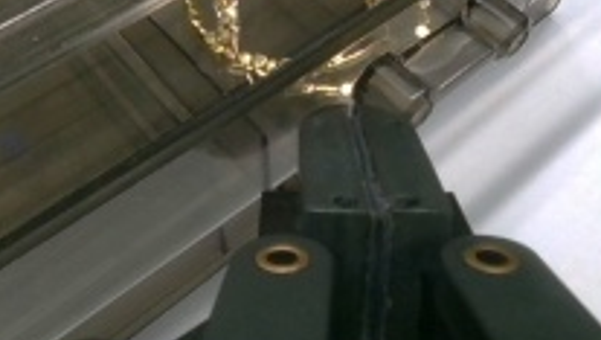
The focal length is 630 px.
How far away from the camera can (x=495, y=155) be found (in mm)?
203

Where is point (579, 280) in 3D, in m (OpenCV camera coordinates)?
(0.079, 0.031, 0.182)

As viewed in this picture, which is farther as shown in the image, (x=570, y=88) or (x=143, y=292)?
(x=570, y=88)

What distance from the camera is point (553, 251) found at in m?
0.187

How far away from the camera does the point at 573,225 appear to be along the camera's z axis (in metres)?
0.191

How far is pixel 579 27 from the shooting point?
0.761 ft

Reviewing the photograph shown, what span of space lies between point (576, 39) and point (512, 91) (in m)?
0.037

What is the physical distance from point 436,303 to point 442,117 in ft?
0.463

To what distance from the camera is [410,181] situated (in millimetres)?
86

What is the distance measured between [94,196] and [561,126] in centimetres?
15.8

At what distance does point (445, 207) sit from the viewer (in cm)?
8.0

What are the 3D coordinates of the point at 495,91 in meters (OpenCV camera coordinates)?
(0.066, -0.027, 0.216)

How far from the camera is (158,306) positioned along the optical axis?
17.1cm

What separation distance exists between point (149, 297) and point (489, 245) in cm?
10.9

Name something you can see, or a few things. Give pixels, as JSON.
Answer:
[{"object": "small clear latch knob", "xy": [390, 85]}]

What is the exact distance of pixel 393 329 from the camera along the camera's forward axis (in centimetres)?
8.2
